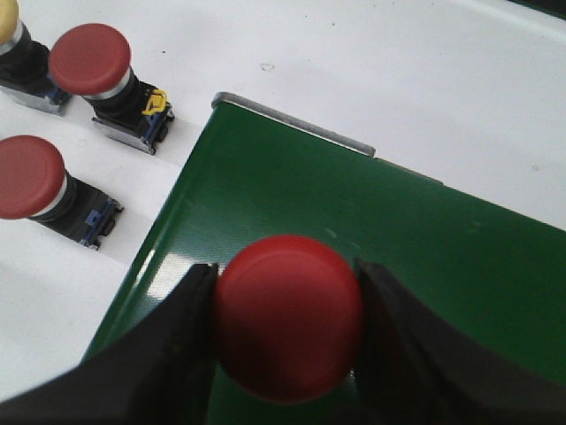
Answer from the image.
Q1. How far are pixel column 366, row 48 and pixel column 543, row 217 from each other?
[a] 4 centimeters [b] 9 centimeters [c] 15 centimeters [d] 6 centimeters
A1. c

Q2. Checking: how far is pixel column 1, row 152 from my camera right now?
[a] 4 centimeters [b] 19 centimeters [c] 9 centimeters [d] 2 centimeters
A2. b

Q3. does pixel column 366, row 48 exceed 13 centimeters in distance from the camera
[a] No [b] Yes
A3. b

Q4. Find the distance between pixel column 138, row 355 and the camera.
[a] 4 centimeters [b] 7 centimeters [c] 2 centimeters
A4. b

